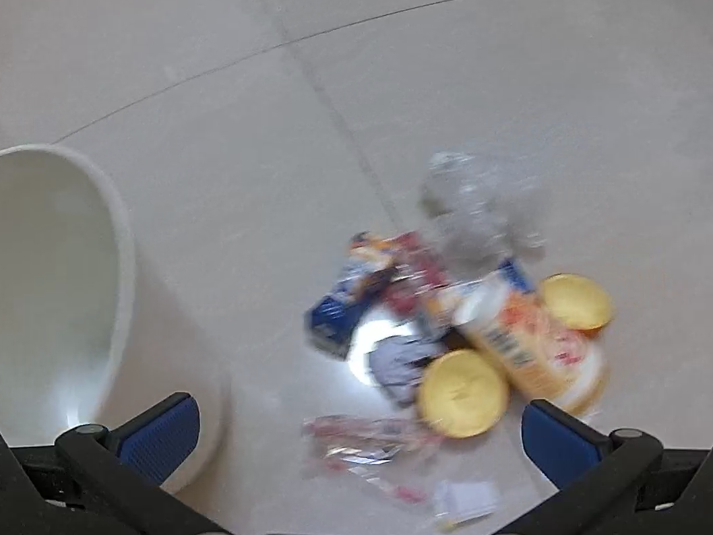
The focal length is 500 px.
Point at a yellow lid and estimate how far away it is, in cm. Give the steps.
Pixel: (463, 393)
Edge pixels: (431, 426), (491, 366)
Apparent size = √((491 - 431)² + (426 - 366)²) = 85 px
Actual size ≈ 7.5 cm
Depth = focal length · actual size / apparent size = 500 · 7.5 / 85 = 44.1 cm
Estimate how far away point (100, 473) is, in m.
0.070
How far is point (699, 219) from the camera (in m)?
0.544
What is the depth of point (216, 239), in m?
0.541
